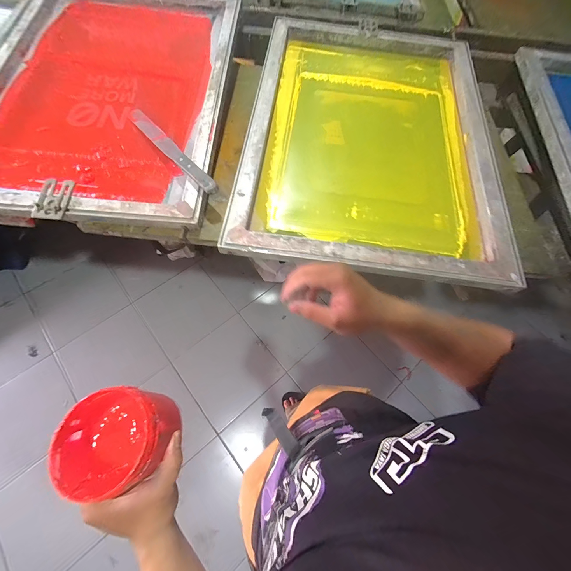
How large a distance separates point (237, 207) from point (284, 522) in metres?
0.44

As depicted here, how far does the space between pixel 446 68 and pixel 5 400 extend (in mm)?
2077

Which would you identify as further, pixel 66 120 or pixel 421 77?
pixel 421 77

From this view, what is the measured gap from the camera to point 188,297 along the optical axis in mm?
1422

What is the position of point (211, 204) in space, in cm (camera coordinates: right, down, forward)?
(-14.6, -16.1, 50.8)

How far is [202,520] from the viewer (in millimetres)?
1017

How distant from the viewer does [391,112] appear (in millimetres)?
611

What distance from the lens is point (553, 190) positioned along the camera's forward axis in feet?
1.88

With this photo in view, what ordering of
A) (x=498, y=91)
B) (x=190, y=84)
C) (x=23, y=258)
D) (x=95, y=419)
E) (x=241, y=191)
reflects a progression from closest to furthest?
(x=95, y=419), (x=241, y=191), (x=190, y=84), (x=498, y=91), (x=23, y=258)

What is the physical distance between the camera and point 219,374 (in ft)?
4.13

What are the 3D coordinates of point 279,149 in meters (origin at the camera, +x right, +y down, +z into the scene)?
(-0.014, -0.295, 0.558)

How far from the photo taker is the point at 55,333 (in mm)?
1310

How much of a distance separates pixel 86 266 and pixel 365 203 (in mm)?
1644

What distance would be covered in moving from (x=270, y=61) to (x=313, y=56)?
0.429 feet

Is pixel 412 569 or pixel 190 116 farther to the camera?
pixel 190 116

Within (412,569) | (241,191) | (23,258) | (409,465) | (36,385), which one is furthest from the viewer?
(23,258)

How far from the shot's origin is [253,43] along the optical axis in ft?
2.43

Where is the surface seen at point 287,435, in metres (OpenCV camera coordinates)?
(0.003, 0.227, 0.390)

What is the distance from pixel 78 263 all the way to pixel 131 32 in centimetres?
126.3

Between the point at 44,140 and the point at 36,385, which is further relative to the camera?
the point at 36,385

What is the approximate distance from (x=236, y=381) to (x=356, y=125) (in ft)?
3.72

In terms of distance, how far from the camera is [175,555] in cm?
25.3

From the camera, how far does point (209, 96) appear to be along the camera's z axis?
56.0 centimetres
